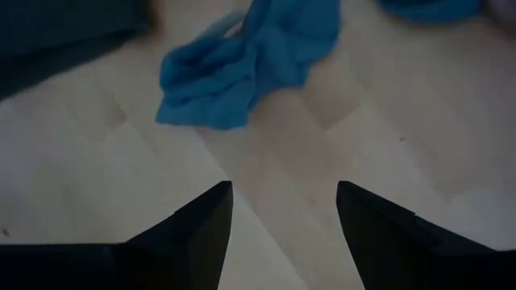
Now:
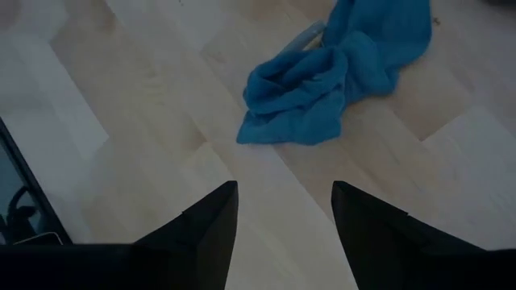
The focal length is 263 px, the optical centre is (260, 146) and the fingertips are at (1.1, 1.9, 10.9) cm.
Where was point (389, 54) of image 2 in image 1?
[300, 51]
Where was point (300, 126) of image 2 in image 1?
[212, 111]
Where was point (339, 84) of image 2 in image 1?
[246, 75]
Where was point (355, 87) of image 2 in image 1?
[267, 78]
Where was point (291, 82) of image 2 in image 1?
[207, 68]
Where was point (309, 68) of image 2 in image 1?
[224, 56]
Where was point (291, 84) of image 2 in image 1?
[206, 70]
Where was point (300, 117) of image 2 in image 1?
[212, 103]
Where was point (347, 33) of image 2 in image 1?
[263, 25]
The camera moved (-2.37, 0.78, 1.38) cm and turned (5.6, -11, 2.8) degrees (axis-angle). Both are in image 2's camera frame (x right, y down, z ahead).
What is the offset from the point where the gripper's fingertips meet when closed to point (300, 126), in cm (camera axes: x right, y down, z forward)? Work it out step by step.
Same point in image 1: (212, 111)
Lens distortion: small
Without the rotation = (212, 111) rotated by (-5.6, 11, -2.8) degrees = (262, 138)
Shift in x = 262 - 300 = -38 px
Pixels from centre = 262 - 260 = 2 px
Depth = (focal length · move right - pixels from centre · move ahead) / shift = (263 · (-2.37) - 2 · 1.38) / (-38) = (-623.31 - 2.76) / (-38) = -626.07 / (-38) = 16.5 cm
Right of the camera = (x - centre x) · depth / focal length = (300 - 260) · 16.5 / 263 = 2.5 cm
Down from the camera = (y - centre y) · depth / focal length = (126 - 146) · 16.5 / 263 = -1.3 cm
Offset = (right, down, depth) - fingertips = (2.5, -1.3, 16.5) - (1.1, 1.9, 10.9) = (1.4, -3.2, 5.6) cm
Would closing now pinch that exact spot? no
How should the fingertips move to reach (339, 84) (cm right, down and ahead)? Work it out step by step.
Same point in image 1: (246, 75)
Lens distortion: small
Without the rotation = (246, 75) rotated by (-5.6, 11, -2.8) degrees = (294, 101)
Shift in x = 294 - 339 = -45 px
Pixels from centre = 294 - 260 = 34 px
Depth = (focal length · move right - pixels from centre · move ahead) / shift = (263 · (-2.37) - 34 · 1.38) / (-45) = (-623.31 - 46.92) / (-45) = -670.23 / (-45) = 14.9 cm
Right of the camera = (x - centre x) · depth / focal length = (339 - 260) · 14.9 / 263 = 4.5 cm
Down from the camera = (y - centre y) · depth / focal length = (84 - 146) · 14.9 / 263 = -3.5 cm
Offset = (right, down, depth) - fingertips = (4.5, -3.5, 14.9) - (1.1, 1.9, 10.9) = (3.4, -5.4, 4.0) cm
Would closing now pinch that exact spot? no
